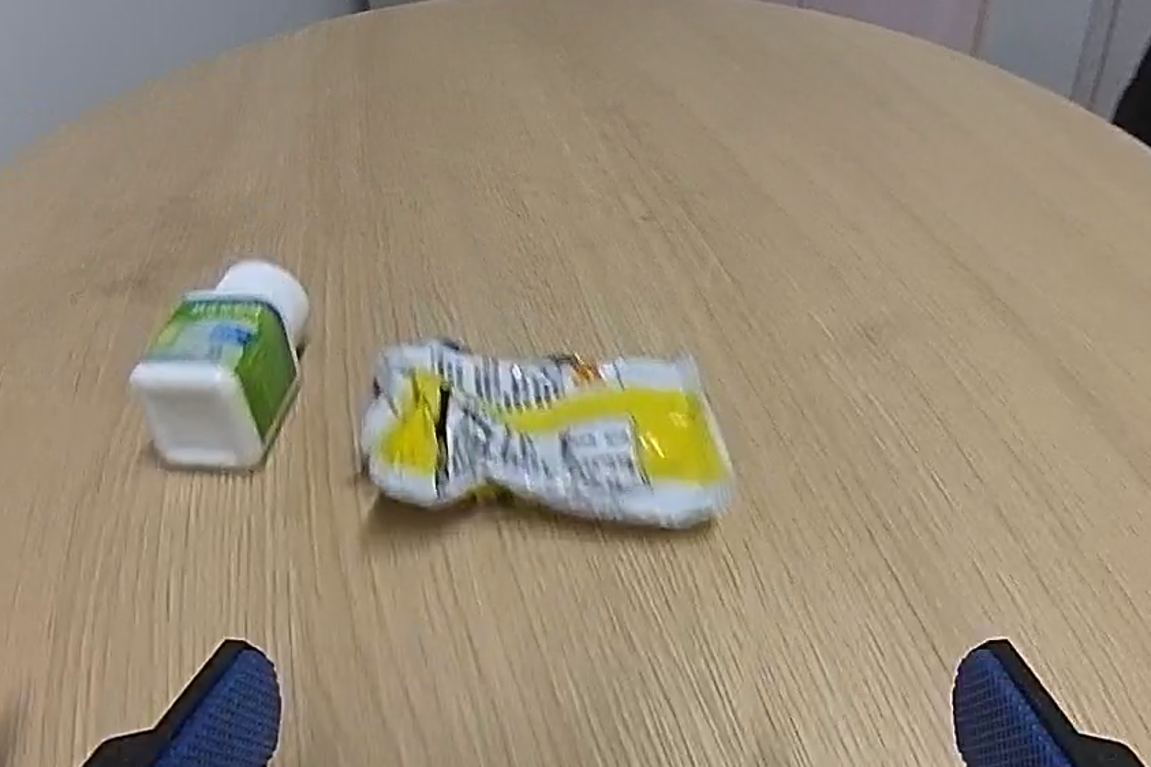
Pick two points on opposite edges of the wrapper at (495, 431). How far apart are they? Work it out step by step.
True size ≈ 10.9 cm
Endpoints: (361, 421), (728, 449)
Size in pixels = √((728 − 361)² + (449 − 421)²) = 368 px
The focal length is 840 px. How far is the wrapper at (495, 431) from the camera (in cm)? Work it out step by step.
Distance = focal length × true size ÷ size in pixels = 840 × 10.9 ÷ 368 = 24.9 cm
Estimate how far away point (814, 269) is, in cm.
32.7
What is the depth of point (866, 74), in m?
0.494
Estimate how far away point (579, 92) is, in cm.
46.1
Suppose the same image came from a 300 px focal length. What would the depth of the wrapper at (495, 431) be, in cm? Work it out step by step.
Distance = focal length × true size ÷ size in pixels = 300 × 10.9 ÷ 368 = 8.9 cm
